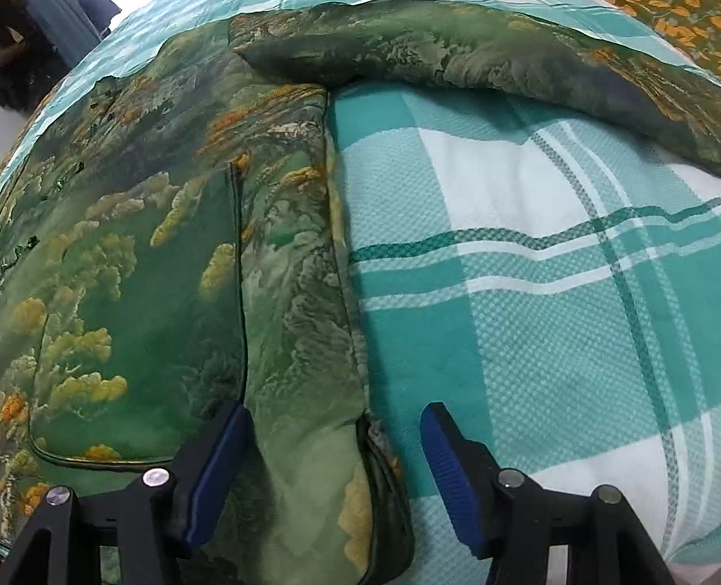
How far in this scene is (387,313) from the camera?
129mm

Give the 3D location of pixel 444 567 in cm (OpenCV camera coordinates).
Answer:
(2.9, 8.7, 8.5)

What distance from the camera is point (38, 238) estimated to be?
19.0 cm

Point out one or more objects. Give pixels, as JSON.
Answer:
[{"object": "jacket", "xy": [153, 270]}]

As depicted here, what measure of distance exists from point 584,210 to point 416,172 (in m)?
0.087

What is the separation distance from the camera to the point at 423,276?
0.135 meters

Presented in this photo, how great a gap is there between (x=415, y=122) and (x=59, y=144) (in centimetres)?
46.6

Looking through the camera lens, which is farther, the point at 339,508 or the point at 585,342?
the point at 585,342

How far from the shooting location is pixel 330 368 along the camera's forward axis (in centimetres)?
10.7

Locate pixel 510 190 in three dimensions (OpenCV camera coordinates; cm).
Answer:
(7.5, -5.1, 15.9)

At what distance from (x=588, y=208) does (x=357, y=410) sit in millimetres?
146

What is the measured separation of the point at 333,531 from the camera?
3.19 inches

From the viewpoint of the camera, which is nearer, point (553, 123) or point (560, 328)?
point (560, 328)

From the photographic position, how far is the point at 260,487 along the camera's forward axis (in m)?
0.092

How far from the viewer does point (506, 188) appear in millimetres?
160

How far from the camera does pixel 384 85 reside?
0.210 m

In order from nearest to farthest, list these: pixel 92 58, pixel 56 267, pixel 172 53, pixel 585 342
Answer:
pixel 585 342 < pixel 56 267 < pixel 172 53 < pixel 92 58

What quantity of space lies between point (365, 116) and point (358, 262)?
10.4 centimetres
